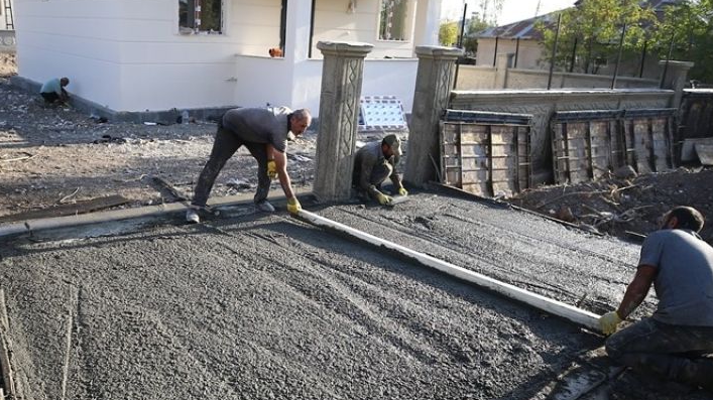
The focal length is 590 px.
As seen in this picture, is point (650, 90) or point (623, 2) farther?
point (623, 2)

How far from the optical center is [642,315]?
16.8 ft

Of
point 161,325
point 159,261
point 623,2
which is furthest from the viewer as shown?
point 623,2

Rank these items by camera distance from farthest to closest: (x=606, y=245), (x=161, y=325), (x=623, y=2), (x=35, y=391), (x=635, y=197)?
(x=623, y=2) → (x=635, y=197) → (x=606, y=245) → (x=161, y=325) → (x=35, y=391)

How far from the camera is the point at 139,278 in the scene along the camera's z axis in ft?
15.3

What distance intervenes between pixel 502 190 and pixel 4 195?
6.96 m

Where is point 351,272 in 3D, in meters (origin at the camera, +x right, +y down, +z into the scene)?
(-0.07, 0.64, 5.29)

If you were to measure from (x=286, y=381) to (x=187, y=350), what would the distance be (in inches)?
27.8

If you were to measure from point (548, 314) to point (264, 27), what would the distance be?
1146cm

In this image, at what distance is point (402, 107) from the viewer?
14.9 metres

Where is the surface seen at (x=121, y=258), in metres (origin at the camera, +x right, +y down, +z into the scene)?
(-2.09, 0.52, 5.03)

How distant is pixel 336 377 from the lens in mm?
3641

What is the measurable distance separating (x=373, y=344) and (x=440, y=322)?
65cm

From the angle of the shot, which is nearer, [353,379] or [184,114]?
[353,379]

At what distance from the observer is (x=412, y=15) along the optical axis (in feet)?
54.4

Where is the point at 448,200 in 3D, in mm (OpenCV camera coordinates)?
(1184, -1, 8292)

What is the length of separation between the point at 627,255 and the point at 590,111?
4.75 meters

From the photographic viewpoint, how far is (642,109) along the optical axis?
12.2 m

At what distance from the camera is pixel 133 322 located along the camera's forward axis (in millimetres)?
3958

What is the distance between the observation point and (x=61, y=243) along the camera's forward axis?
5.20 metres

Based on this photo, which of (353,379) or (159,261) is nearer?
(353,379)

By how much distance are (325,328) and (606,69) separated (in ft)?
58.6

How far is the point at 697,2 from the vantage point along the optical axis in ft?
59.2
